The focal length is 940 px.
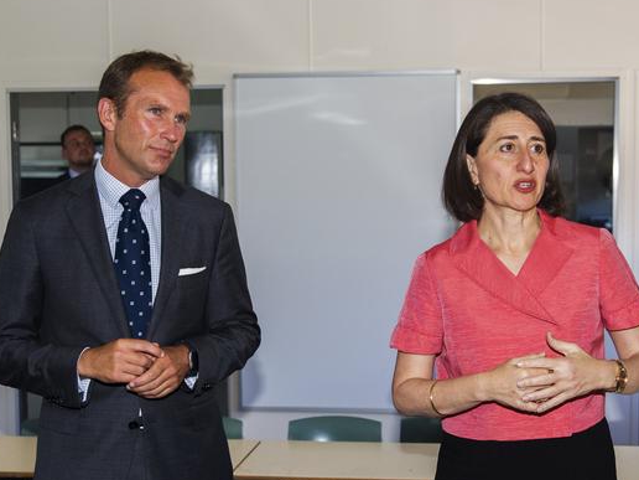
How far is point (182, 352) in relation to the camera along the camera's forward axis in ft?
7.36

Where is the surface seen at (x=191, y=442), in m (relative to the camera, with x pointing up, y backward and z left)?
(-0.50, -2.30, 0.32)

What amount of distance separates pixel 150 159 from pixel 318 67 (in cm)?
393

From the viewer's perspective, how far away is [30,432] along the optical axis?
457 centimetres

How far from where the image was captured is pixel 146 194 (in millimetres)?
2424

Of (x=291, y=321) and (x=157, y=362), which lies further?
(x=291, y=321)

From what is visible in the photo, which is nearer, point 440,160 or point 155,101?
point 155,101

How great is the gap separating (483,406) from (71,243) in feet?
3.44

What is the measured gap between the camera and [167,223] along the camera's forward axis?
2.38 metres

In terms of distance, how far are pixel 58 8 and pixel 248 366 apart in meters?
2.71

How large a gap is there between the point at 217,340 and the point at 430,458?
1743mm

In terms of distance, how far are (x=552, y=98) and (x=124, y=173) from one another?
4.34 m

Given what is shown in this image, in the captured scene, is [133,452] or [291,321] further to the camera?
[291,321]

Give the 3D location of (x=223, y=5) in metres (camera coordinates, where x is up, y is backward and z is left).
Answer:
(1.53, -6.21, 0.63)

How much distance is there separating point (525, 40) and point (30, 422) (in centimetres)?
374

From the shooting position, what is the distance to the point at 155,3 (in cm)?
627

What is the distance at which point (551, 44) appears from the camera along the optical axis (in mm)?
5967

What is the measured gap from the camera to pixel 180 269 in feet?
7.66

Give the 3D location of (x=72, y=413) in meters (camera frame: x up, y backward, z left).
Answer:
(-0.41, -2.25, 0.59)

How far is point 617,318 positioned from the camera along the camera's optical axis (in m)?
2.01

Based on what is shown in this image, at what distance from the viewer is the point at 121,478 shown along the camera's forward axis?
2.20 metres
